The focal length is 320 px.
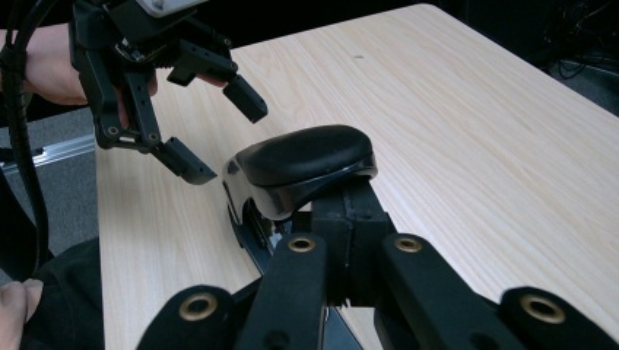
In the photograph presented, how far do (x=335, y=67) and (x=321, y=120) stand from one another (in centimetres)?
11.7

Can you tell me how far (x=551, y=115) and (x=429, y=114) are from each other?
15.2 cm

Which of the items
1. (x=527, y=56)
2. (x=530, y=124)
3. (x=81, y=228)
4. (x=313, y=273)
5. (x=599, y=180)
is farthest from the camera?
(x=527, y=56)

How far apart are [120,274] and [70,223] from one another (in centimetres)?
100.9

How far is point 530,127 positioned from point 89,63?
447 millimetres

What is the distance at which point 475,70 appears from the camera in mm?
460

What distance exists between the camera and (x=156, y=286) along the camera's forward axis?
0.889ft

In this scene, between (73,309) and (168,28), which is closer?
(168,28)

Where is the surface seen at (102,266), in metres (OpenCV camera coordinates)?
(-0.185, 0.082, 0.282)

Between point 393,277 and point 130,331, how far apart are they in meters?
0.26

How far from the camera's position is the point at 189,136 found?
384 mm

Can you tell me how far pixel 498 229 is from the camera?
0.983 ft

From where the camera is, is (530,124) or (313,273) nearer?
(313,273)

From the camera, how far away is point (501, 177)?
0.34 meters

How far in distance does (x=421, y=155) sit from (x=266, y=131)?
18.3 cm

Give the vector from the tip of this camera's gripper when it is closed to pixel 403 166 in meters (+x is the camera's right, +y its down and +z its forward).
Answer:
(0.095, -0.015, 0.236)

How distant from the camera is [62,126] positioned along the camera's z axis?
1345mm

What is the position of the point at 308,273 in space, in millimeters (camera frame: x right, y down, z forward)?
(0, 19, 62)

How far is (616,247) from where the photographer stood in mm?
286

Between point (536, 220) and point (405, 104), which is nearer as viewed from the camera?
point (536, 220)

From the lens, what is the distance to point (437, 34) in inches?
20.70

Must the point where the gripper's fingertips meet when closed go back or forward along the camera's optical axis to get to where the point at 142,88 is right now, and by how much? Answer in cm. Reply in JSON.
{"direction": "forward", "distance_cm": 9.7}

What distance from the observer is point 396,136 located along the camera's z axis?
378mm

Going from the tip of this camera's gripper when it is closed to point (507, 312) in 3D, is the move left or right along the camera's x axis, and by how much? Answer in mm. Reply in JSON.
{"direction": "right", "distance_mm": 26}

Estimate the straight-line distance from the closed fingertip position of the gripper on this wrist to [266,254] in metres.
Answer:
0.18

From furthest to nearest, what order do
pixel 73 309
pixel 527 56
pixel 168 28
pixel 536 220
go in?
1. pixel 527 56
2. pixel 536 220
3. pixel 73 309
4. pixel 168 28

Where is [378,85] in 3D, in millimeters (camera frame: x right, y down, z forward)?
(97, -124, 441)
